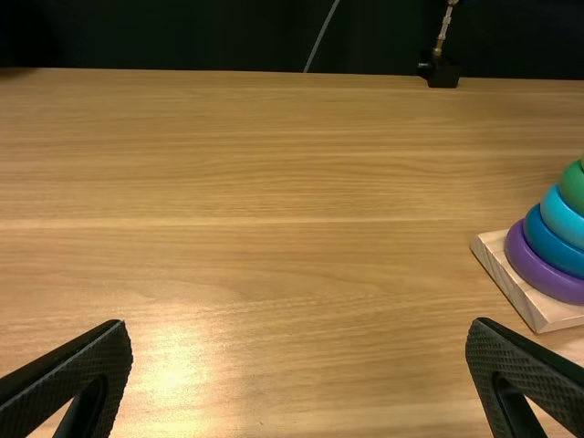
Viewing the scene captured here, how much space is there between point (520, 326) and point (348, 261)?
0.417 ft

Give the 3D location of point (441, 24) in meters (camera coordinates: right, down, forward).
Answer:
(0.229, -0.303, 0.554)

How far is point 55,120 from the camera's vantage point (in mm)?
427

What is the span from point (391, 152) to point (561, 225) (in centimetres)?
21.1

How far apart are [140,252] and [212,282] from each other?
6.6cm

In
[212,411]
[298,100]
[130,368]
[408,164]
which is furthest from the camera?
[298,100]

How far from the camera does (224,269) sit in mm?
270

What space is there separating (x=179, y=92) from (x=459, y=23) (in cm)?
44.3

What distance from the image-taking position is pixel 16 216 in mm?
302

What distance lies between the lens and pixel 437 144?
427mm

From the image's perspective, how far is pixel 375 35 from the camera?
555 millimetres

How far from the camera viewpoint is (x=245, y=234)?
299 mm

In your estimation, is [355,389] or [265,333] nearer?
[355,389]

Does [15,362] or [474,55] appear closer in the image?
[15,362]

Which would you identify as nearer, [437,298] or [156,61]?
[437,298]

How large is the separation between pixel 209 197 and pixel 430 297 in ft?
0.68

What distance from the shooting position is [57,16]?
1.662ft

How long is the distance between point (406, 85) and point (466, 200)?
287mm

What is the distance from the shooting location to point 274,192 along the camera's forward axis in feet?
1.13

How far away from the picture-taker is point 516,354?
0.220ft

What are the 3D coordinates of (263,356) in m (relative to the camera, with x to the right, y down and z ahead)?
(-0.020, 0.086, 0.220)

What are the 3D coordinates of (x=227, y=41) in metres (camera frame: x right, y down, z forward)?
(-0.103, -0.269, 0.542)

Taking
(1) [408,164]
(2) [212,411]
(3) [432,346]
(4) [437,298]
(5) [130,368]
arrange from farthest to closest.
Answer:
(1) [408,164] → (4) [437,298] → (3) [432,346] → (2) [212,411] → (5) [130,368]
